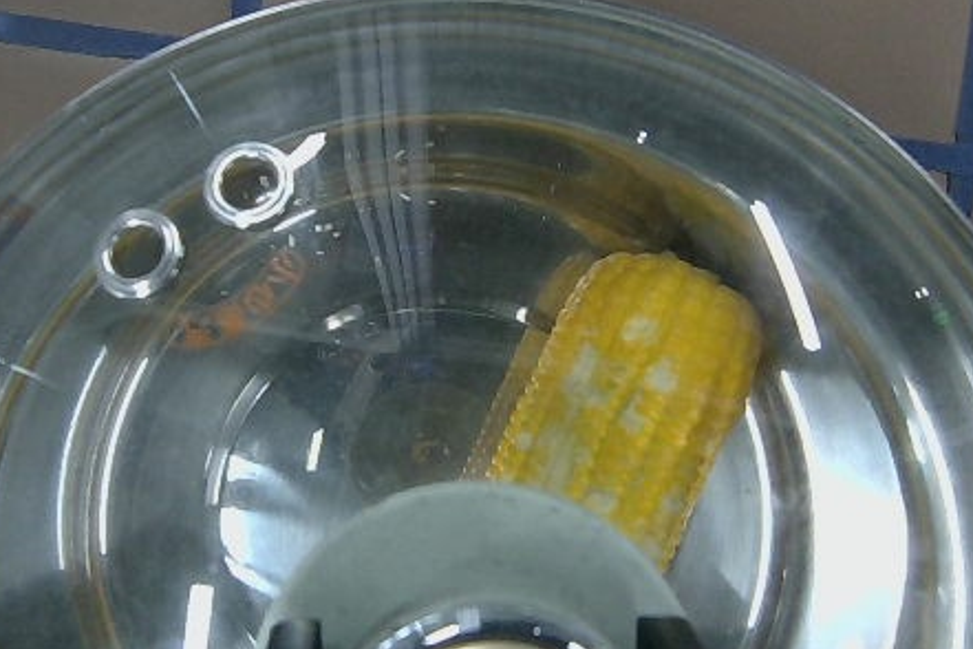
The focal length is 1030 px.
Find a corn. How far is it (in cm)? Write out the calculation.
Pixel: (634, 394)
Endpoints: (543, 345), (722, 440)
Span in the image = sqrt((722 - 543)^2 + (440 - 345)^2) = 203 px
Actual span ≈ 4.9 cm
Distance from the camera = focal length * actual span / span in the image = 1030 * 4.9 / 203 = 24.9 cm
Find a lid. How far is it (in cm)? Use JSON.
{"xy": [223, 316], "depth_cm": 25.9}
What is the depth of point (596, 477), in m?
0.240
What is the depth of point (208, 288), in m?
0.243
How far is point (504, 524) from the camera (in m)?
0.152
